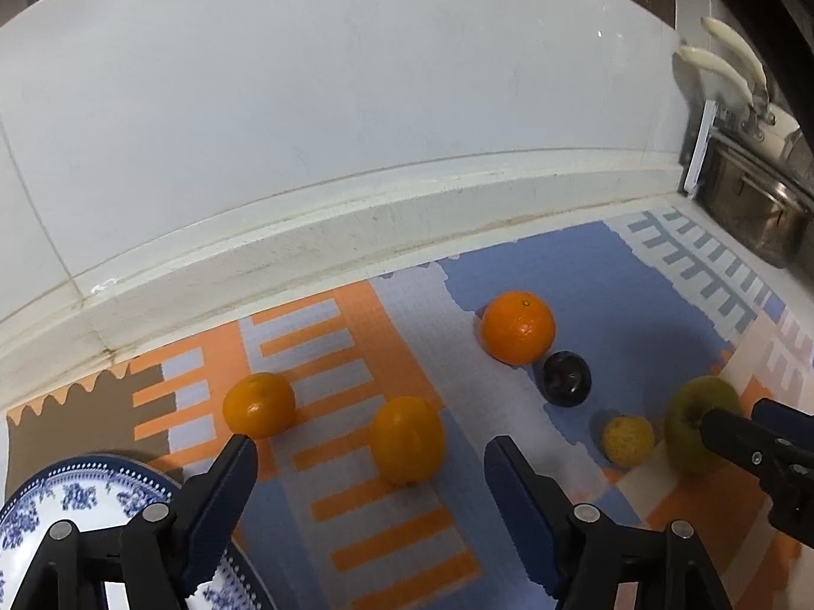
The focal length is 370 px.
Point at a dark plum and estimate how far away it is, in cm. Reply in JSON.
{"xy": [566, 379], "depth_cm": 15.5}
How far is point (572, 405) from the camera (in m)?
0.158
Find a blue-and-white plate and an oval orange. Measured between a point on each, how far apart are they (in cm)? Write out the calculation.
Blue-and-white plate: pixel (77, 493), depth ~ 13.3 cm
Oval orange: pixel (408, 439), depth ~ 13.6 cm
Difference in the image plane ~ 17.4 cm
Depth difference = 13.6 - 13.3 = 0.3 cm
Total distance = sqrt(difference in the image plane**2 + depth difference**2) = sqrt(17.4**2 + 0.3**2) = 17.4 cm
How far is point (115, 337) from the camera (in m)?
0.209
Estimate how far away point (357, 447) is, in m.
0.162
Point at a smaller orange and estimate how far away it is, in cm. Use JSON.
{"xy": [259, 404], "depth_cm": 15.5}
